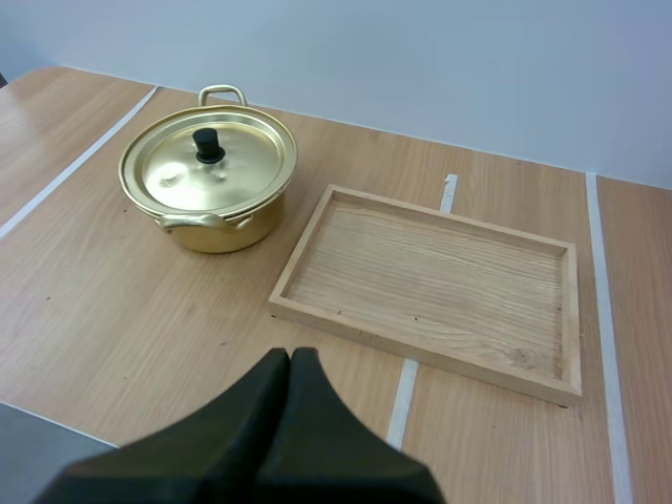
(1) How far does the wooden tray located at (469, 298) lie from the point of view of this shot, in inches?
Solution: around 14.9 inches
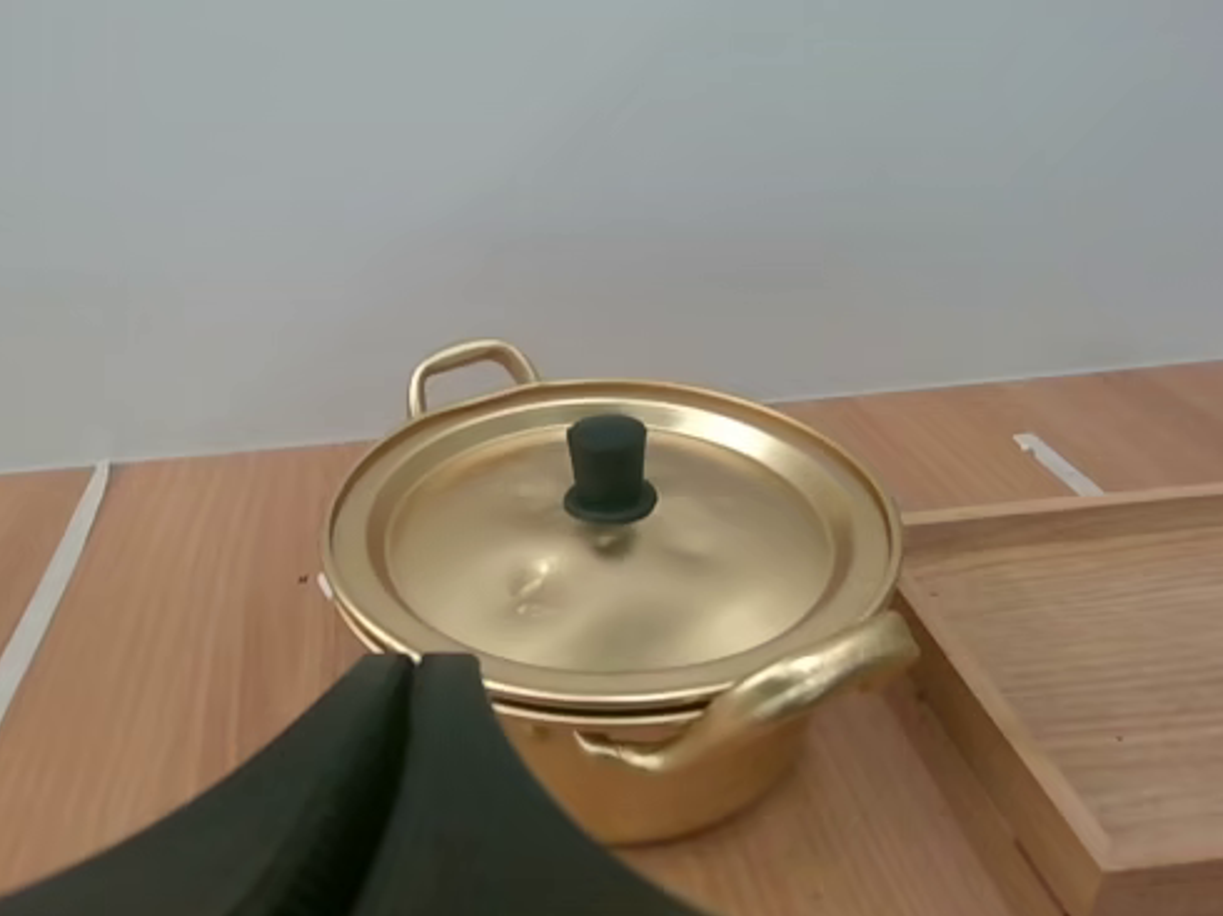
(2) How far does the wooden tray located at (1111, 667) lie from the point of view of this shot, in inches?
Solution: around 12.5 inches
